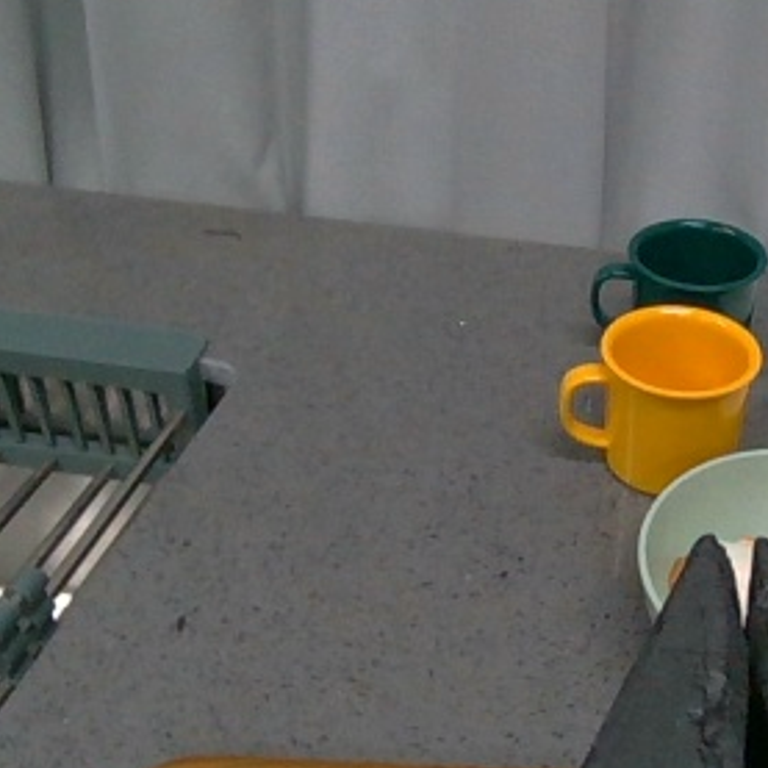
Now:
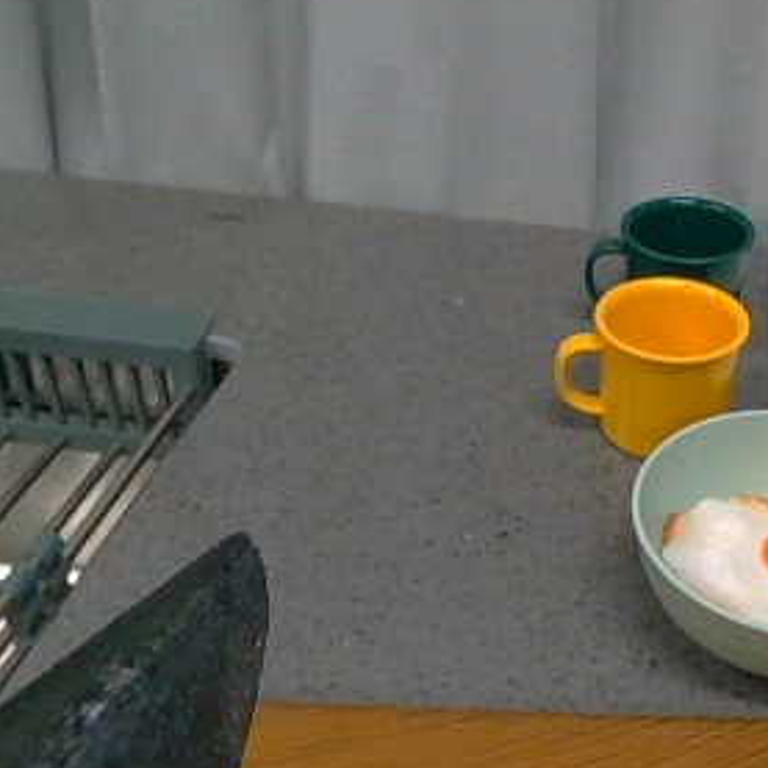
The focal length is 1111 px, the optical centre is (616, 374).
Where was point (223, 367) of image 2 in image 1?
[217, 391]
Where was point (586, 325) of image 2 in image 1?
[591, 353]
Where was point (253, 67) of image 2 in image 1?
[253, 79]
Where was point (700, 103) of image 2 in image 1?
[711, 121]
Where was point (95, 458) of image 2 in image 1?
[86, 481]
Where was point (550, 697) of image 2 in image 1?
[551, 753]
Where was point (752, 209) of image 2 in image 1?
[764, 229]
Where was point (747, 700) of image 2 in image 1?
hidden
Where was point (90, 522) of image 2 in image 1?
[76, 555]
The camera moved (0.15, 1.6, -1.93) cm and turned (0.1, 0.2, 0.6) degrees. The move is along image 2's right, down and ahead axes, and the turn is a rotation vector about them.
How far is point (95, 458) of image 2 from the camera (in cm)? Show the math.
Same point in image 1: (86, 481)
Lens distortion: small
Without the rotation = (86, 481) rotated by (-0.1, -0.2, -0.6) degrees = (82, 489)
Parallax in y = 489 − 458 = 31 px
Pixels from centre = 489 − 374 = 115 px
Depth = (focal length × move down − pixels from centre × move ahead) ÷ parallax = (1111 × 1.6 − 115 × (-1.93)) ÷ 31 = (1777.6 − (-221.95)) ÷ 31 = 1999.55 ÷ 31 = 64.5 cm
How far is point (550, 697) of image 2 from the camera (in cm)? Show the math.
Same point in image 1: (551, 753)
Lens distortion: small
Without the rotation = (551, 753) rotated by (-0.1, -0.2, -0.6) degrees = (551, 756)
Parallax in y = 756 − 697 = 59 px
Pixels from centre = 756 − 374 = 382 px
Depth = (focal length × move down − pixels from centre × move ahead) ÷ parallax = (1111 × 1.6 − 382 × (-1.93)) ÷ 59 = (1777.6 − (-737.26)) ÷ 59 = 2514.86 ÷ 59 = 42.6 cm
